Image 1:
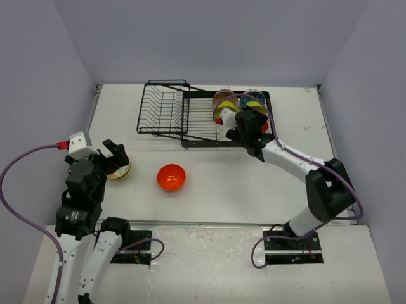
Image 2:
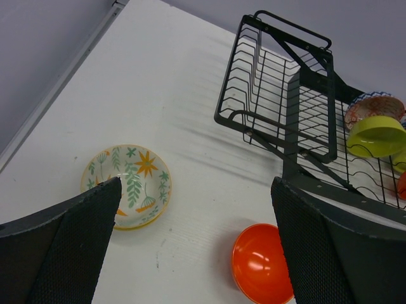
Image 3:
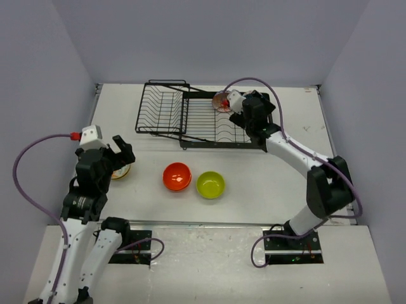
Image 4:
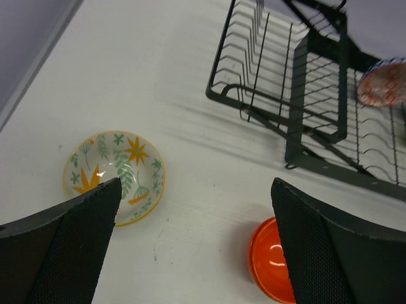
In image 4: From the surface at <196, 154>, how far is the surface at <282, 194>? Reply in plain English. Somewhere around 295mm.
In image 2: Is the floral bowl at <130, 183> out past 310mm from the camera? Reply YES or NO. YES
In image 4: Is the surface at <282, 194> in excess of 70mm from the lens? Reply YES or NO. YES
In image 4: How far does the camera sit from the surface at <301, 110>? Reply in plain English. Roughly 336mm.
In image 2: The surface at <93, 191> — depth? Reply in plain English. 120mm or so.
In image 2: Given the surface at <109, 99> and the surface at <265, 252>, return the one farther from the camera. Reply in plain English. It would be the surface at <109, 99>.
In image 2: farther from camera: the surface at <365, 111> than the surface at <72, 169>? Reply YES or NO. YES
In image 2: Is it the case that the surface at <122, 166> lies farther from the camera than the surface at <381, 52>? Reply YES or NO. NO
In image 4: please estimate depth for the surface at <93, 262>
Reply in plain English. The surface at <93, 262> sits about 114mm away.
